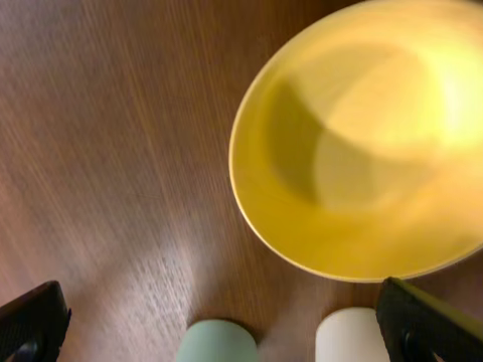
Do the fingers need to come up or go down in the wrist cam's view to aim at the bowl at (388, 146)?
[A] up
[B] down
Answer:
A
Question for the scene: gripper goes 20 centimeters ahead in its facing direction — is the bowl still beyond it?
[A] No
[B] Yes
Answer:
A
How far do the fingertips need to slide left or right to match up with the bowl?
[A] 8.6 centimeters left
[B] 8.6 centimeters right
Answer:
B
